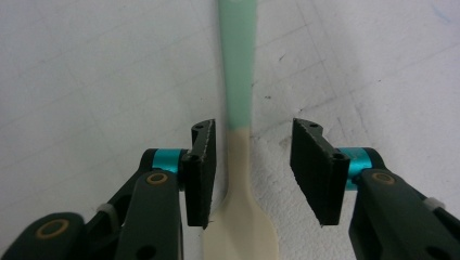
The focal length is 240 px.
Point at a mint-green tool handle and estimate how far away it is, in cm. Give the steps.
Position in the image: (239, 85)
Endpoints: (224, 65), (252, 65)
Span in the image = 252 − 224 = 28 px
Actual span ≈ 1.4 cm
Depth = focal length × actual span / span in the image = 240 × 1.4 / 28 = 12.0 cm
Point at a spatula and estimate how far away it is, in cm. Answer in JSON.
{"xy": [240, 238], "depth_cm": 13.0}
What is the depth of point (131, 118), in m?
0.12
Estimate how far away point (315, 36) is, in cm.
11.9
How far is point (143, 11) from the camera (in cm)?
11.8
